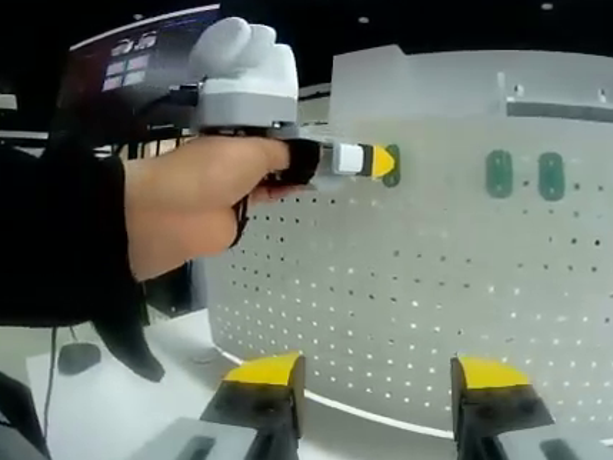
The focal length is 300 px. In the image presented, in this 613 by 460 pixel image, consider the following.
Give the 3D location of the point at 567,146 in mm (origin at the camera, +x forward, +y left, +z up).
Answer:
(187, -229, 75)

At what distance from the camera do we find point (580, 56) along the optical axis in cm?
152.5

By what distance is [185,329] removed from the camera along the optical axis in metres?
0.605

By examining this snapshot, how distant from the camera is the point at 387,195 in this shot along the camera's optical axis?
30.1 cm

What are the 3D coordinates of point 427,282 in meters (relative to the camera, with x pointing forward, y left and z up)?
(0.283, -0.120, -0.054)

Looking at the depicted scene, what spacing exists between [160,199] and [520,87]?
7.773 ft

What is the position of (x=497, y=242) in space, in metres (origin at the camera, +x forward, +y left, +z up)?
(0.237, -0.174, -0.013)

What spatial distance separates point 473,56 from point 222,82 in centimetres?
300.7

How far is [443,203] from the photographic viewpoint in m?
0.267

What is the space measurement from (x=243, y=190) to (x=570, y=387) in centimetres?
35.7

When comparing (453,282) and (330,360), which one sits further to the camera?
(330,360)

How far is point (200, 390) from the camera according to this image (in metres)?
0.399

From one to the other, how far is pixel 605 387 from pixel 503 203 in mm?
244

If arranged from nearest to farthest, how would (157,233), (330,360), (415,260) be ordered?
(157,233)
(415,260)
(330,360)

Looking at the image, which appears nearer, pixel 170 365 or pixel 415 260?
pixel 415 260

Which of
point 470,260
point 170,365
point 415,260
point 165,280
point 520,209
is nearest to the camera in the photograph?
point 520,209

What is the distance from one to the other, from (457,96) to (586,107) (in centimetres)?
122.9

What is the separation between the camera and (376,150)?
0.242 m

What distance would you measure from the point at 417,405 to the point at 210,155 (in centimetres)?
33.7

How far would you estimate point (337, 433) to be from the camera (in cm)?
31.5

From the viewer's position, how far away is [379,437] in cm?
29.9

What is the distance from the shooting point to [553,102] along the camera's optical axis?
4.749 feet

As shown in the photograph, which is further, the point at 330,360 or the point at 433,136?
the point at 330,360
